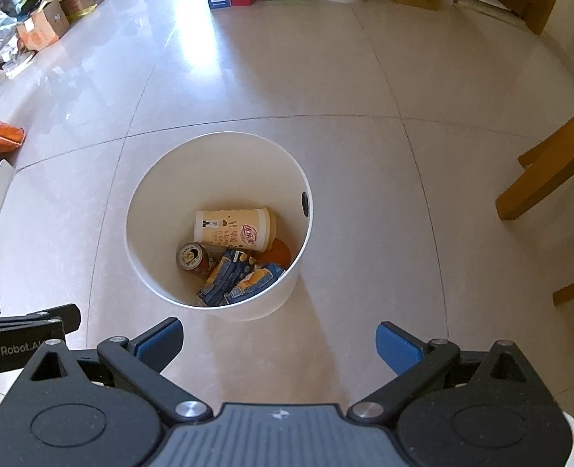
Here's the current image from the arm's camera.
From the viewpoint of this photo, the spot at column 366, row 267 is 55cm away.
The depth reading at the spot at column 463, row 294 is 52cm.
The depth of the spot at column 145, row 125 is 76cm.
